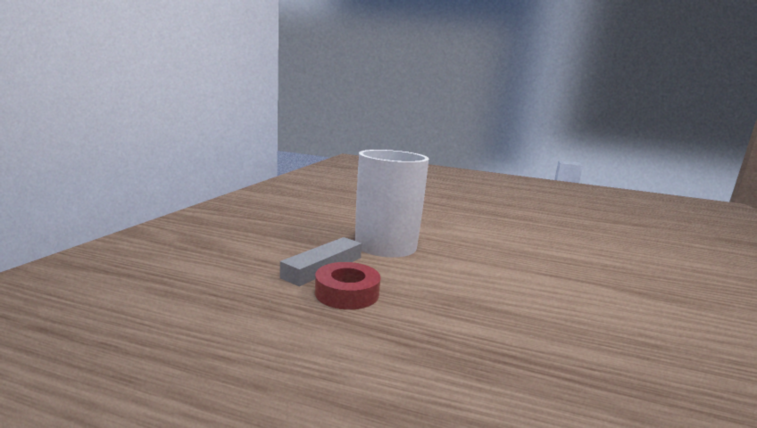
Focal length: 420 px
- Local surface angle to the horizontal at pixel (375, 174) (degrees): 90
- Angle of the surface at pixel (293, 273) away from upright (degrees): 0
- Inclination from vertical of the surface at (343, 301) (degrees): 0
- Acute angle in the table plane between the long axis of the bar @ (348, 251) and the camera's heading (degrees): 33
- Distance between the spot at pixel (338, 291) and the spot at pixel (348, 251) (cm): 9.7
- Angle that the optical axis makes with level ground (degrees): 17
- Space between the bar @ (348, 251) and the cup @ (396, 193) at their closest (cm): 1.6
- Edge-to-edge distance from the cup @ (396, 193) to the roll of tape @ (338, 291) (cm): 7.0
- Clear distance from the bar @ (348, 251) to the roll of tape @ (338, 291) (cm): 1.2
